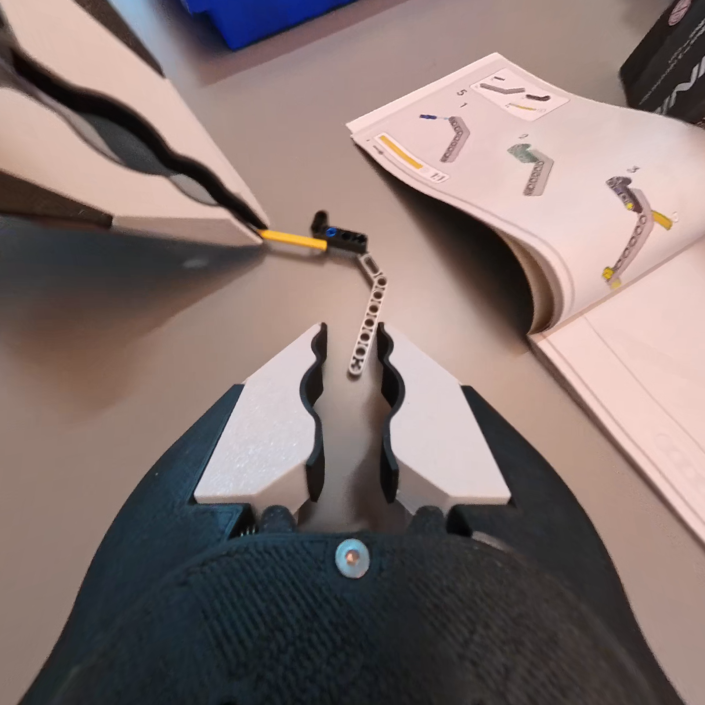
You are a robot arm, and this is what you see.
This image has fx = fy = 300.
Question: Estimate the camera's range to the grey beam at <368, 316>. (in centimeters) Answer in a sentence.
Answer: From the lens, the grey beam at <368, 316> is about 15.5 cm away.

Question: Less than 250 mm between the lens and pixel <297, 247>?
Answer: yep

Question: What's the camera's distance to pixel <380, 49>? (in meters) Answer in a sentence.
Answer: Pixel <380, 49> is at a depth of 0.214 m.

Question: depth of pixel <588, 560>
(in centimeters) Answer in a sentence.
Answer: The distance between the lens and pixel <588, 560> is 5.3 cm.

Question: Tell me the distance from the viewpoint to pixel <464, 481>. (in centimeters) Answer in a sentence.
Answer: The range from the camera to pixel <464, 481> is 6.6 cm.

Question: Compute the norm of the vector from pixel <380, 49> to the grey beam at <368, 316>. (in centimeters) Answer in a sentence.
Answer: The distance from pixel <380, 49> to the grey beam at <368, 316> is 20.9 cm.

